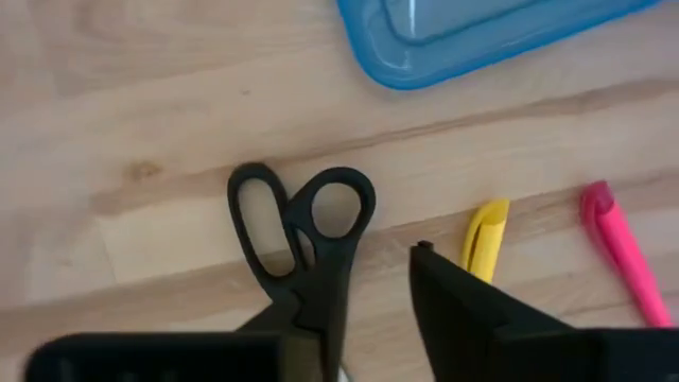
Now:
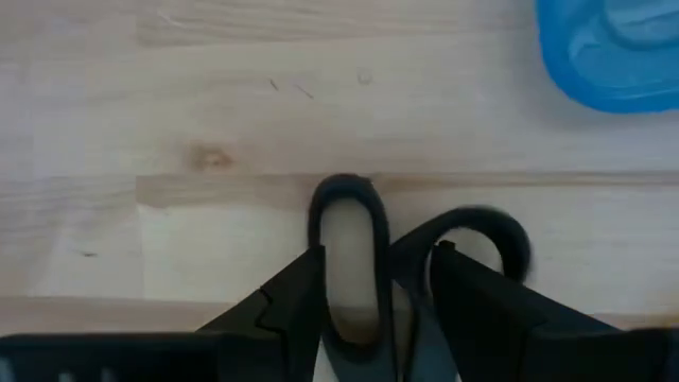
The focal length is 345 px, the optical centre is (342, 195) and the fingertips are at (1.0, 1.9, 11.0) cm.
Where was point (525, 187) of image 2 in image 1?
[364, 147]
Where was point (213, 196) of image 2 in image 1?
[153, 198]
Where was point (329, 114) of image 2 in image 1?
[224, 121]
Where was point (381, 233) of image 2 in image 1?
[280, 198]
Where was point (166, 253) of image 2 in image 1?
[127, 246]
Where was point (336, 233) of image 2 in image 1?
[250, 206]
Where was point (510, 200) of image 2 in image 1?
[357, 158]
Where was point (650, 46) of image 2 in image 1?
[419, 42]
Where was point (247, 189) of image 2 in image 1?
[178, 187]
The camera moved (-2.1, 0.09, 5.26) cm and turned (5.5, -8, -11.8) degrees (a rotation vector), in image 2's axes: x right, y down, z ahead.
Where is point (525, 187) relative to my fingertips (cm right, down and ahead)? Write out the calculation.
Match in image 1: (364, 147)
Lens distortion: small
Without the rotation = (364, 147) rotated by (-5.5, 8, 11.8) degrees = (419, 190)
Disparity in x = 419 - 525 = -106 px
Pixels from centre = 419 - 342 = 77 px
Depth = (focal length · move right - pixels from centre · move ahead) / disparity = (345 · (-2.1) - 77 · 5.26) / (-106) = (-724.5 - 405.02) / (-106) = -1129.52 / (-106) = 10.7 cm
Right of the camera = (x - centre x) · depth / focal length = (525 - 342) · 10.7 / 345 = 5.7 cm
Down from the camera = (y - centre y) · depth / focal length = (187 - 195) · 10.7 / 345 = -0.2 cm
From the fingertips = (right, down, depth) - fingertips = (5.7, -0.2, 10.7) - (1.0, 1.9, 11.0) = (4.7, -2.1, -0.3) cm
Between the fingers? no
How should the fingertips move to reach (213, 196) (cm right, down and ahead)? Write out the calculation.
Match in image 1: (153, 198)
Lens distortion: small
Without the rotation = (153, 198) rotated by (-5.5, 8, 11.8) degrees = (211, 198)
Disparity in x = 211 - 213 = -2 px, too small to triangulate
Estimated depth ≈ 12.5 cm
Right of the camera = (x - centre x) · depth / focal length = (213 - 342) · 12.5 / 345 = -4.7 cm
Down from the camera = (y - centre y) · depth / focal length = (196 - 195) · 12.5 / 345 = 0.0 cm
From the fingertips = (right, down, depth) - fingertips = (-4.7, 0.0, 12.5) - (1.0, 1.9, 11.0) = (-5.7, -1.9, 1.5) cm
Between the fingers? no
